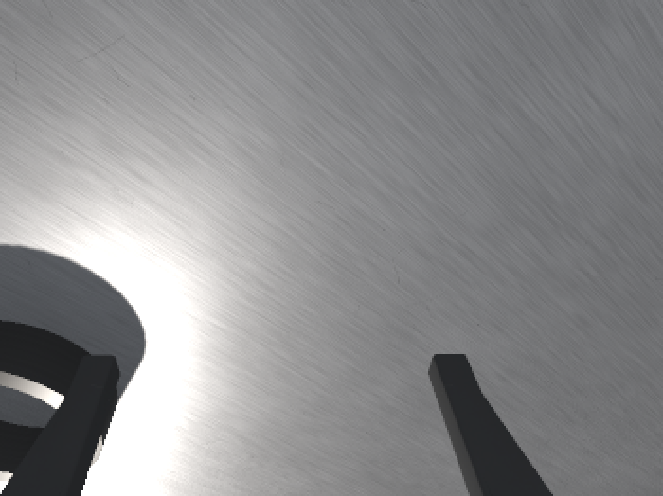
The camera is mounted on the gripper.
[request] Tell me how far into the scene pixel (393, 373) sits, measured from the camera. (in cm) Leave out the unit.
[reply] 22.5
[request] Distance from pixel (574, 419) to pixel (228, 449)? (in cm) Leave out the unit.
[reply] 18.6
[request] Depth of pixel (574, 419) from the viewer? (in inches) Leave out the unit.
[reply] 10.3
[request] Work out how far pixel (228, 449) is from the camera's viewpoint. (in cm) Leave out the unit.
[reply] 25.8
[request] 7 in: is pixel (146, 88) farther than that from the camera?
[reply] no
